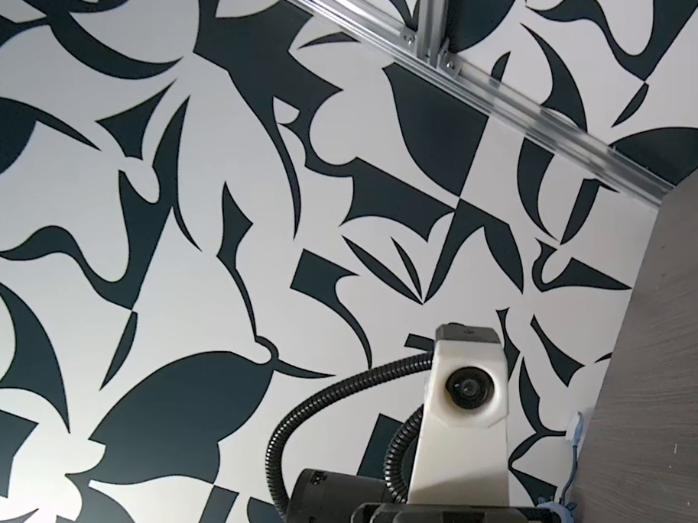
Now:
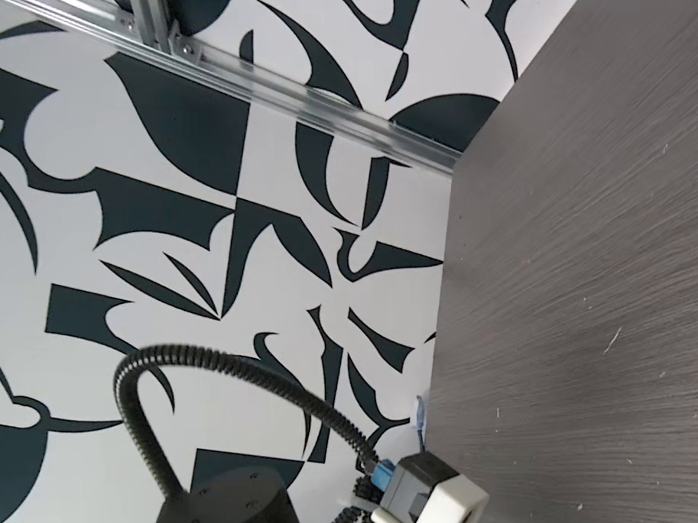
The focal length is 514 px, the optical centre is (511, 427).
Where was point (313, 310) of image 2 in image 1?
[501, 311]
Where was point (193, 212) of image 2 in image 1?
[421, 206]
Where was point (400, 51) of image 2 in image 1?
[641, 81]
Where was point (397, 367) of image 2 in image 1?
[565, 380]
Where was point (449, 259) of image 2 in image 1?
[641, 286]
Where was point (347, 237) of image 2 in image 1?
[545, 249]
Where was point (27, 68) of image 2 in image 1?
[326, 70]
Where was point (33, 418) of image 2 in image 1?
[266, 356]
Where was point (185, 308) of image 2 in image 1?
[397, 288]
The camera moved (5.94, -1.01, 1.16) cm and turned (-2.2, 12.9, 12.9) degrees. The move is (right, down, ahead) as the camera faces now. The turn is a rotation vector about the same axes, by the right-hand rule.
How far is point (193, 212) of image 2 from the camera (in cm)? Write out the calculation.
Match in image 1: (421, 206)
Lens distortion: small, but non-square pixels can throw off triangulation
Depth ≈ 69.3 cm
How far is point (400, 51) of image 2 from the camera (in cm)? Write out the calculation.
Match in image 1: (641, 81)
Lens distortion: small, but non-square pixels can throw off triangulation
Depth ≈ 65.3 cm
